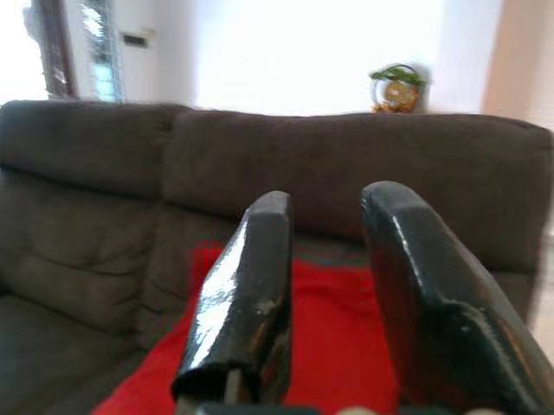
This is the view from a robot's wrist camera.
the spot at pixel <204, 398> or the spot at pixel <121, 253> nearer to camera the spot at pixel <204, 398>
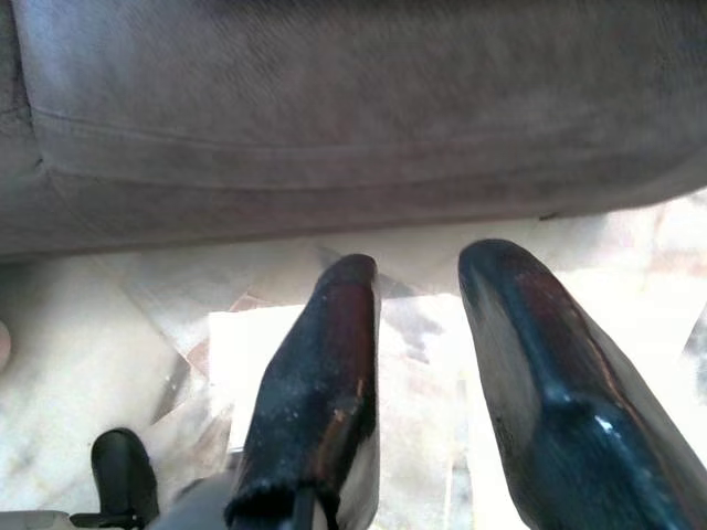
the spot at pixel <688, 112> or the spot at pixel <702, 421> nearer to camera the spot at pixel <688, 112>
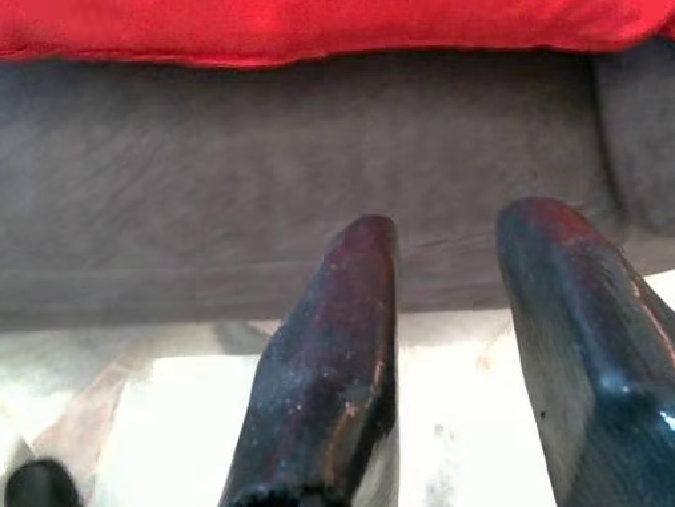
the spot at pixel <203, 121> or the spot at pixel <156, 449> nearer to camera the spot at pixel <203, 121>
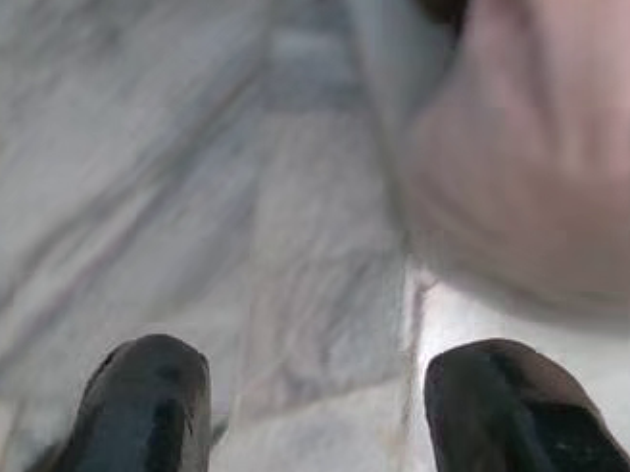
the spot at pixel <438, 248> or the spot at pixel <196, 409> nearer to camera the spot at pixel <196, 409>
